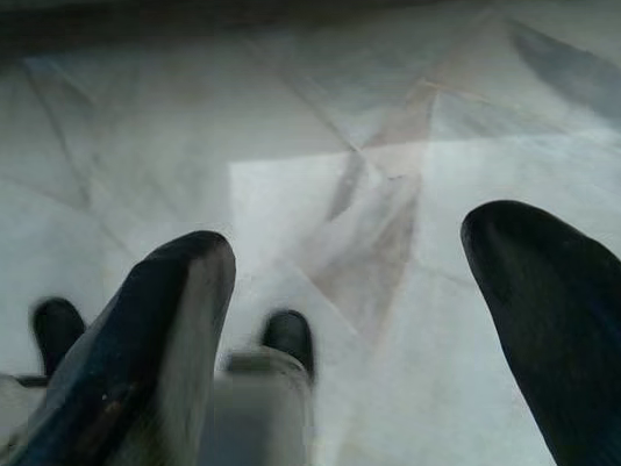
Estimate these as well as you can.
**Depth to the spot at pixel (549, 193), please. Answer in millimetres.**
624 millimetres, roughly.

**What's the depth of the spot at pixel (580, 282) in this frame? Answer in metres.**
Estimated at 0.069 metres.

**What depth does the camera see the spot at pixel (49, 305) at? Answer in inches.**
Roughly 24.6 inches.

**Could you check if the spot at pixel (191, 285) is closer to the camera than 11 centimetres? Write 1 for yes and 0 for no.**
1

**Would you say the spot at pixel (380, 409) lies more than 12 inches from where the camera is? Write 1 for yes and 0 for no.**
1

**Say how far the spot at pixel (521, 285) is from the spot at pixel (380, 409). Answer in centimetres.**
I get 58.1 centimetres.

